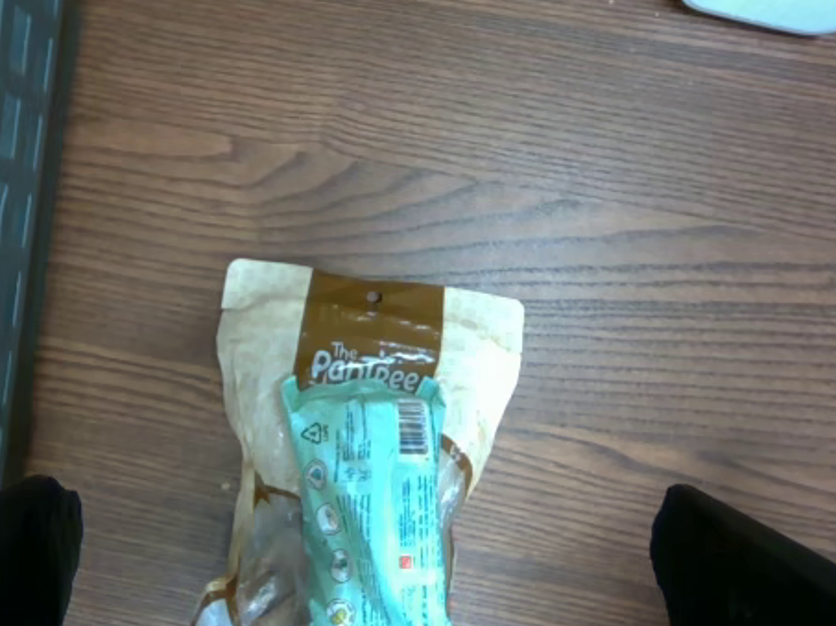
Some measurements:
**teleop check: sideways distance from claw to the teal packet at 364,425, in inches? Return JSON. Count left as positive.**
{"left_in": -0.1}

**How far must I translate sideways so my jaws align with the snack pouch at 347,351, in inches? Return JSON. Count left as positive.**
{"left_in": 0.2}

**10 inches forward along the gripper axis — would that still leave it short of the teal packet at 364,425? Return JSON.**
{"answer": false}

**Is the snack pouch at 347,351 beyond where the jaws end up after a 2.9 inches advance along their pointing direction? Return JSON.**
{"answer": true}

